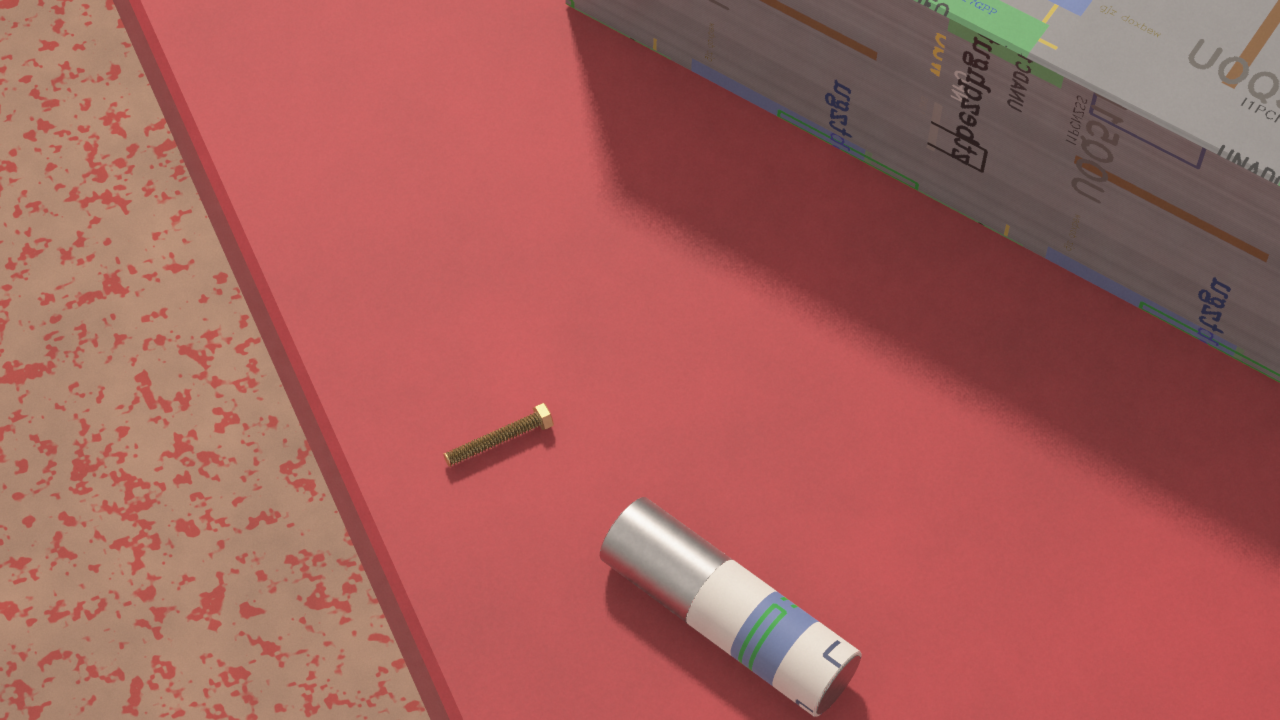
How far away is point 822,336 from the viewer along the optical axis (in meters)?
0.535

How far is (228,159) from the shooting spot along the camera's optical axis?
1.820ft

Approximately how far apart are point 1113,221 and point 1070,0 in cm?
4.4

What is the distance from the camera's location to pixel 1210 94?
0.496m

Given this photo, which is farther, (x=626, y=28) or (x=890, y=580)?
(x=626, y=28)

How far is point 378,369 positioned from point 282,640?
101.3 centimetres

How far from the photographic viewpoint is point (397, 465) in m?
0.518

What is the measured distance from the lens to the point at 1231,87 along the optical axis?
0.497 meters

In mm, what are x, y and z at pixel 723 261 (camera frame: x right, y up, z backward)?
(17, 20, -544)

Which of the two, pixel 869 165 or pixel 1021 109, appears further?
pixel 869 165

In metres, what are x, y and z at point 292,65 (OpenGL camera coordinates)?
(-0.072, 0.061, -0.568)

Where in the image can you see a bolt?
(501, 435)

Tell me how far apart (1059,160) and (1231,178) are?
0.038 metres

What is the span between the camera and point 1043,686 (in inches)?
19.51

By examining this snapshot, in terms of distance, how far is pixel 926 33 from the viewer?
20.18 inches

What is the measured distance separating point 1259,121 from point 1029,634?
10.2 cm

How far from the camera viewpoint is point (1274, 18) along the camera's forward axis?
50.6cm
